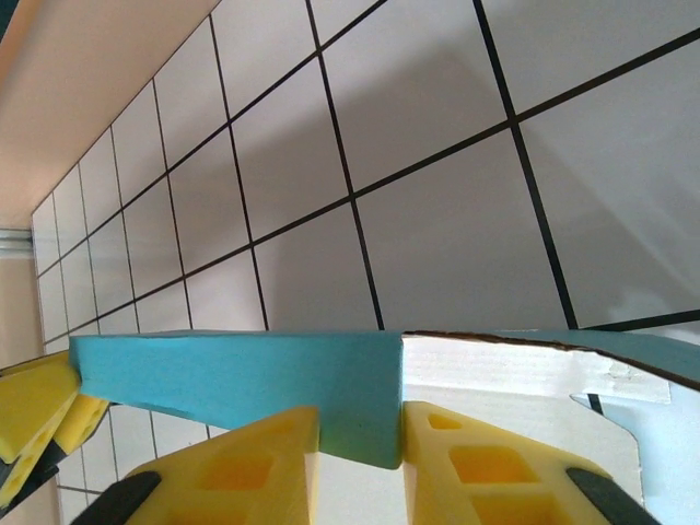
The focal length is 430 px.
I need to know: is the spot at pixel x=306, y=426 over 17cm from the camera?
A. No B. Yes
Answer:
A
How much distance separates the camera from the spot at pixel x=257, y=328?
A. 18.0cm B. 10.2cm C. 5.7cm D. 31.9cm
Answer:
D
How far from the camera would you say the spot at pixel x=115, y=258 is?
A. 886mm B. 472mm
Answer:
B
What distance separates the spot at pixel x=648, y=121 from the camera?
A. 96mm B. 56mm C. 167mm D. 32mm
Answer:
C
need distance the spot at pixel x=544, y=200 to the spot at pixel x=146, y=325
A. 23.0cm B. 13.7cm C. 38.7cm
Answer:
C
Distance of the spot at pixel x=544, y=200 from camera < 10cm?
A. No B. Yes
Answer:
A
